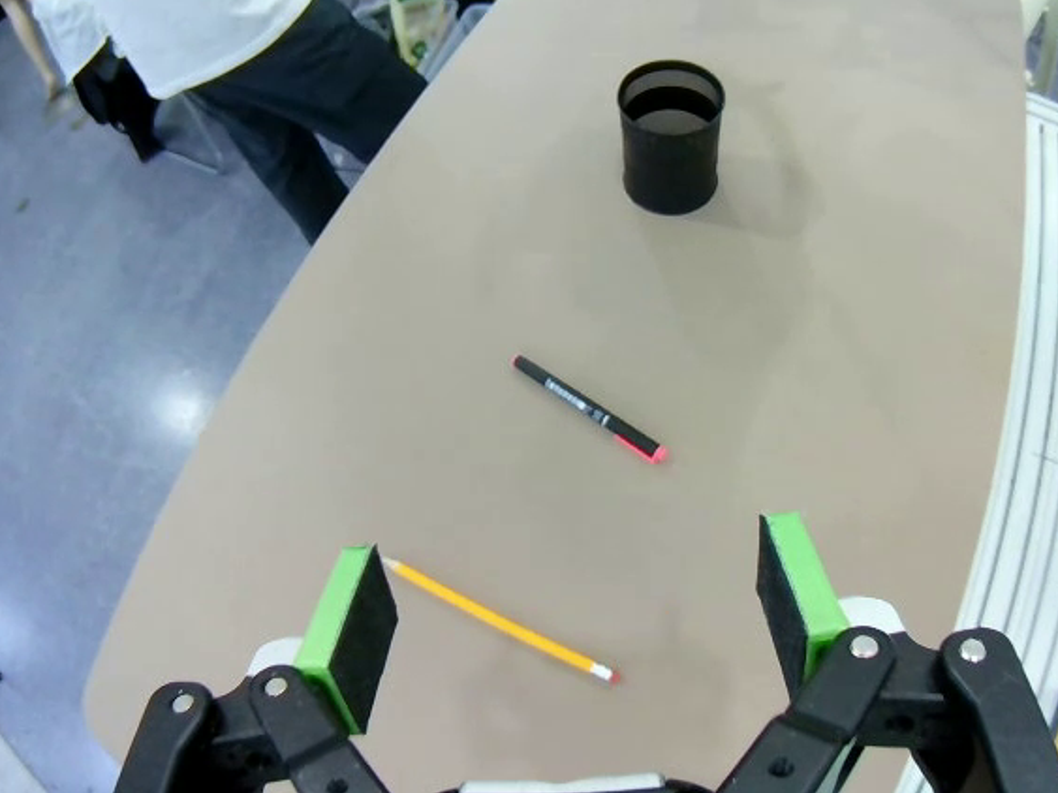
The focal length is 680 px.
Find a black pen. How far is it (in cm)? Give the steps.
Pixel: (628, 436)
Endpoints: (514, 359), (662, 458)
Apparent span = √((662 − 514)² + (458 − 359)²) = 178 px
Actual span ≈ 13.4 cm
Depth = focal length × actual span ÷ apparent span = 680 × 13.4 ÷ 178 = 51.2 cm
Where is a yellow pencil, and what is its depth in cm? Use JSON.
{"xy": [587, 664], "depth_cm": 41.5}
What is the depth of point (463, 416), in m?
0.510
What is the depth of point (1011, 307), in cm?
48.5
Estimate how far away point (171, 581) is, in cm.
47.8
